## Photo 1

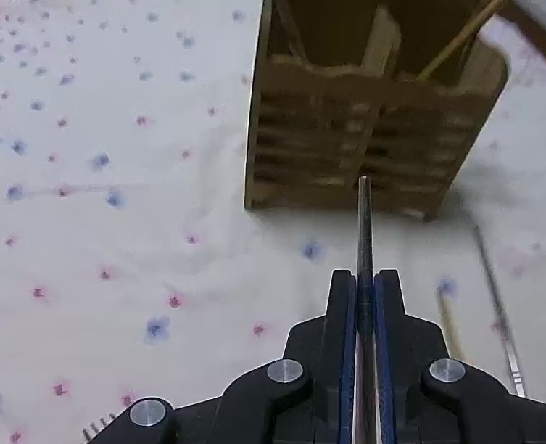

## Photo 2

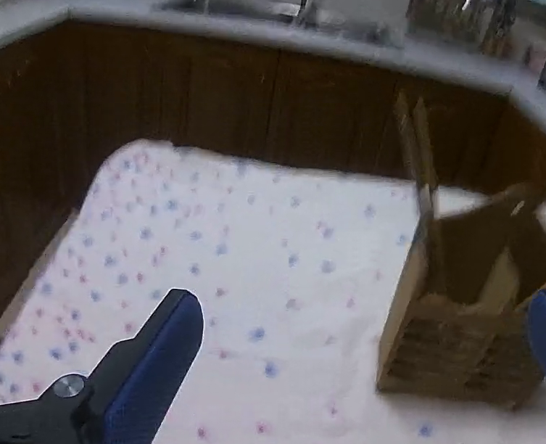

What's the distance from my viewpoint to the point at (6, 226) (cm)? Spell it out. One hundred twenty centimetres.
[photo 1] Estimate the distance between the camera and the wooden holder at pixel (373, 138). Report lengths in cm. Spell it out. Twenty-nine centimetres.
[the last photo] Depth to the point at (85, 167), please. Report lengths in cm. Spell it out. One hundred fifty-two centimetres.
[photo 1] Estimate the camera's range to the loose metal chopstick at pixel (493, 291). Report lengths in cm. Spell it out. Twenty-nine centimetres.
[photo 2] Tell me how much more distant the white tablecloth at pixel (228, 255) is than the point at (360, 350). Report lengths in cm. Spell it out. Nine centimetres.
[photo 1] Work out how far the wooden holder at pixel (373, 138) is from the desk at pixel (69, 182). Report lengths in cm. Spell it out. Twenty-three centimetres.
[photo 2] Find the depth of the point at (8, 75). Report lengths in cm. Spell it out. One hundred five centimetres.
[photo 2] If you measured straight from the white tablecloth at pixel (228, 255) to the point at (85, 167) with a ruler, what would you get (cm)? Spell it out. One hundred twenty-two centimetres.
